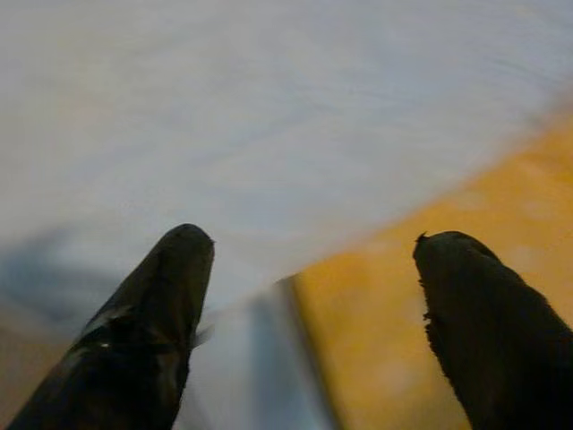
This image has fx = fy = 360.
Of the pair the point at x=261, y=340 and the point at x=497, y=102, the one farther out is the point at x=497, y=102.
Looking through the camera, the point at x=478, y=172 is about 0.183 metres away.
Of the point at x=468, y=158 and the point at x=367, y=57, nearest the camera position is the point at x=468, y=158.
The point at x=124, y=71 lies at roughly 0.269 metres from the camera.
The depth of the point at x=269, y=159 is 0.211 metres.
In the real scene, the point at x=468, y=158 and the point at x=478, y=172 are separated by 0.010 metres, point to point.
